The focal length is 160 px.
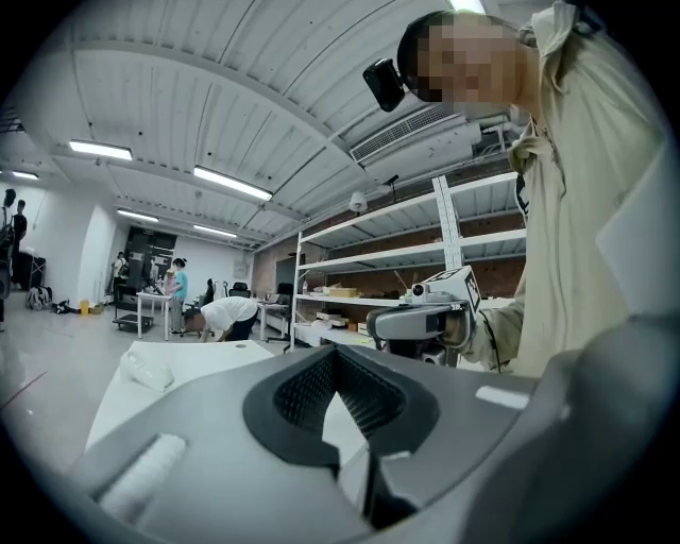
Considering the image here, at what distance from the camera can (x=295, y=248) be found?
3918 mm

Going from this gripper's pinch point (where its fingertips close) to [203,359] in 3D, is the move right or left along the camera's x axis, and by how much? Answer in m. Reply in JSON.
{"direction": "left", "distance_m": 0.536}

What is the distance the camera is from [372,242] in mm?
2272

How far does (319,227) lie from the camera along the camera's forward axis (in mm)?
3354

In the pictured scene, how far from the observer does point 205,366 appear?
1.415 ft

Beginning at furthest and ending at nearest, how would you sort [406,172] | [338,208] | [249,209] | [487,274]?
[249,209] → [338,208] → [406,172] → [487,274]

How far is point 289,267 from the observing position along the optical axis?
3.066 m

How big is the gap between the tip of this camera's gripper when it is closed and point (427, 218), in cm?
181.2

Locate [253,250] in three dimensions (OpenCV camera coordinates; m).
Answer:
(-3.147, -0.720, 5.529)

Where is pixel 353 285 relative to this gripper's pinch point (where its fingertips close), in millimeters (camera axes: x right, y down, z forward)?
(217, 183, 2275)

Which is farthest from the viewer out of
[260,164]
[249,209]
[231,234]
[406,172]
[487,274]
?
[231,234]

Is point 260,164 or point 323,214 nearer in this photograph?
point 260,164

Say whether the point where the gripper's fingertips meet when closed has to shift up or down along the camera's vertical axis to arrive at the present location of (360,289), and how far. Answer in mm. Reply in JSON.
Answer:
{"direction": "down", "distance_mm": 236}

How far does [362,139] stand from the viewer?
166.1cm

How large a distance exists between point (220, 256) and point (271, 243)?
2139 millimetres

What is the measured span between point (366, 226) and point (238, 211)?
3.448 meters

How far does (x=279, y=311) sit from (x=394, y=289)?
258.2 centimetres

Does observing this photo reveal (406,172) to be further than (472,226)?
Yes

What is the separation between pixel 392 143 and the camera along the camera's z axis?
54.77 inches

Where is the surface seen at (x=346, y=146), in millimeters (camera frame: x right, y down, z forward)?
(109, -1553, 1721)

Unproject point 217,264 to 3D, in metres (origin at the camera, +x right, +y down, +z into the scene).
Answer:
(-4.248, -0.195, 4.862)

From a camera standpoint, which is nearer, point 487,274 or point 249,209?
point 487,274

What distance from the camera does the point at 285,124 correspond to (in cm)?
142.8

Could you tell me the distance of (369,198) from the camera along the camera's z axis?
7.807 ft

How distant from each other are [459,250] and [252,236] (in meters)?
5.224

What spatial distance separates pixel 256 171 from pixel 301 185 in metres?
0.795

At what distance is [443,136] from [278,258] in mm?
4456
